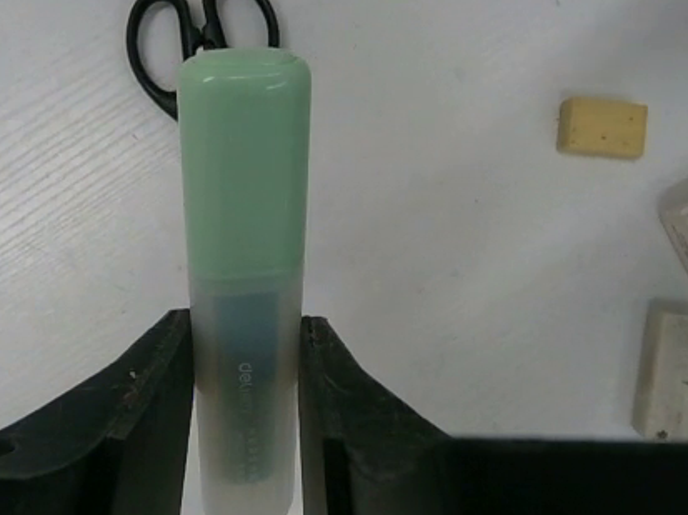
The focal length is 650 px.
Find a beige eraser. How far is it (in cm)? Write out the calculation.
Location: (605, 127)
Endpoints: (560, 123), (645, 132)
Apparent size = sqrt((645 - 560)**2 + (132 - 123)**2) = 85 px
Actual size ~ 3.5 cm
Distance from the camera = focal length * actual size / apparent size = 650 * 3.5 / 85 = 26.8 cm
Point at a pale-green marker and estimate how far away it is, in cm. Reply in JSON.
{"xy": [244, 97], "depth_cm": 11.0}
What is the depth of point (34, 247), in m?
0.279
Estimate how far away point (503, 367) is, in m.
0.279
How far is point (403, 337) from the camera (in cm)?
27.9
